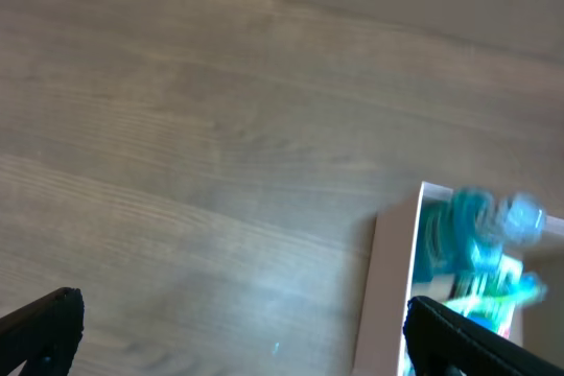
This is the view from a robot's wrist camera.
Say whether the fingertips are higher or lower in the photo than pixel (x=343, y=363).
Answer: In the photo, the fingertips appear higher than pixel (x=343, y=363).
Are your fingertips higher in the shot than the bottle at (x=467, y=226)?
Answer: No.
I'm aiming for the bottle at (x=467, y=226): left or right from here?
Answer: Going by the photo, right.
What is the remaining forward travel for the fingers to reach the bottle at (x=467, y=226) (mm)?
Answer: 167mm from the fingertips.
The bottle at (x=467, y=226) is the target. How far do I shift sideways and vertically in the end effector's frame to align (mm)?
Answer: The gripper should go 187mm to the right and 78mm down.
